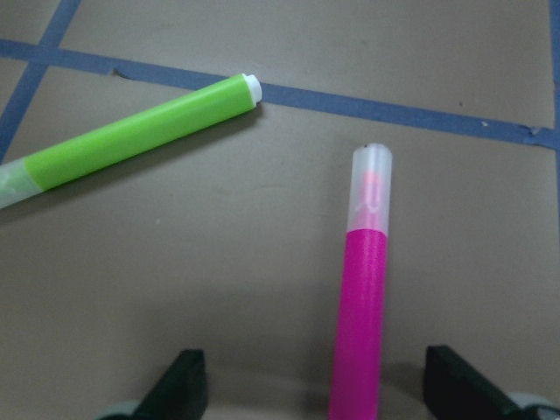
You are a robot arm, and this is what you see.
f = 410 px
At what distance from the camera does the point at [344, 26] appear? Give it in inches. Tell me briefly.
The depth of the point at [344, 26] is 7.8in.
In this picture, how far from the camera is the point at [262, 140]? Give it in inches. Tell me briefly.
The point at [262, 140] lies at roughly 6.9in from the camera.
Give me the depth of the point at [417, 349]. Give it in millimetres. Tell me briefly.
Relative to the camera, the point at [417, 349] sits at a depth of 146mm.
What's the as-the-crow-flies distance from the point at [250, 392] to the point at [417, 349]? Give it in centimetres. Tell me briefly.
The direct distance between the point at [250, 392] and the point at [417, 349] works out to 6.1cm.
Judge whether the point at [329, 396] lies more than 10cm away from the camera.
Yep.
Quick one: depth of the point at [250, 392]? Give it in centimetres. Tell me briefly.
Looking through the camera, the point at [250, 392] is about 14.1cm away.
